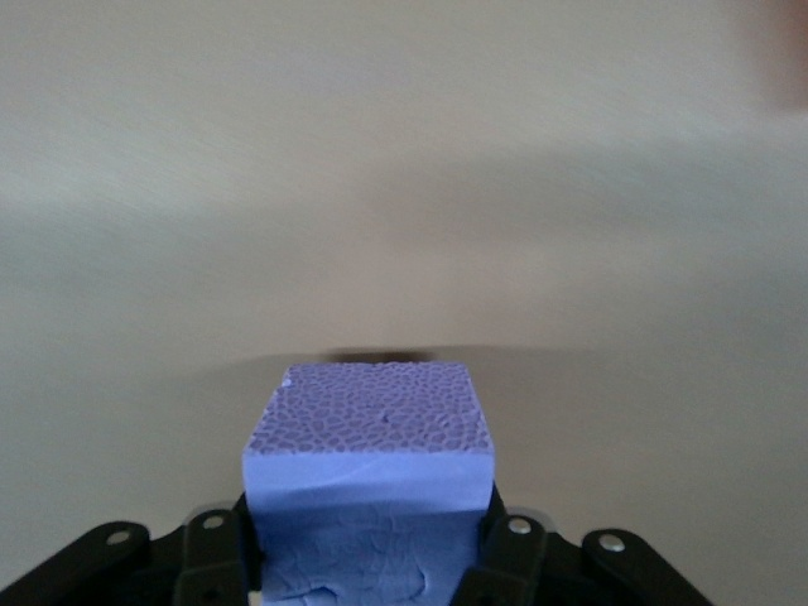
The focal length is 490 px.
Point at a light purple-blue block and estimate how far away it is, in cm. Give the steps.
Pixel: (369, 457)
Opposite edges: (245, 484), (491, 484)
Size in the image = 491 - 245 = 246 px
Real size ≈ 5.9 cm
Depth = focal length × real size / size in the image = 490 × 5.9 / 246 = 11.8 cm
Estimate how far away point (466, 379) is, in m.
0.154
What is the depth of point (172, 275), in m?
0.175
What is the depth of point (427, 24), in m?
0.157
